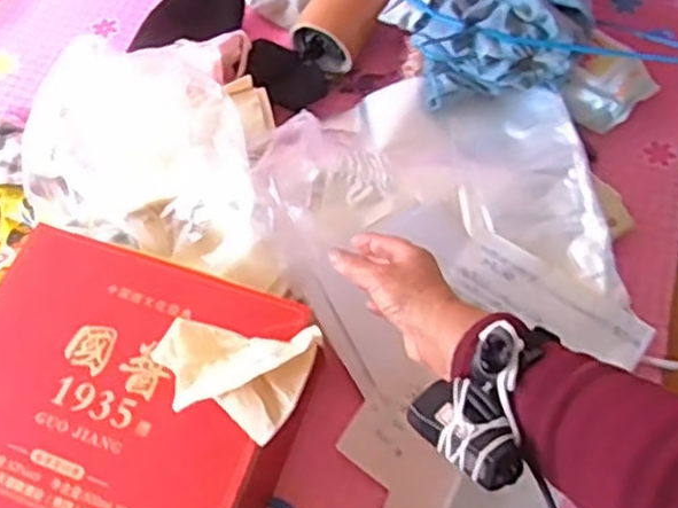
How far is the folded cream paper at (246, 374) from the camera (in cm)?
60.6
